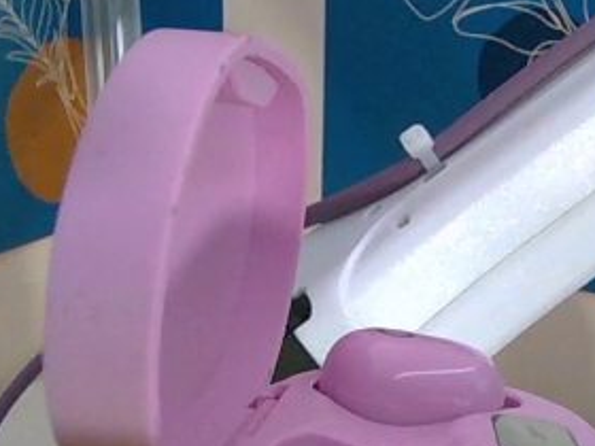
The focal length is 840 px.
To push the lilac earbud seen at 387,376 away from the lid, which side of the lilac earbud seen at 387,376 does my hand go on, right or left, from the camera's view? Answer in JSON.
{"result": "left"}
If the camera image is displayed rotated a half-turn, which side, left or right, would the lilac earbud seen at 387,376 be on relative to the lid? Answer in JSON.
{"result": "left"}
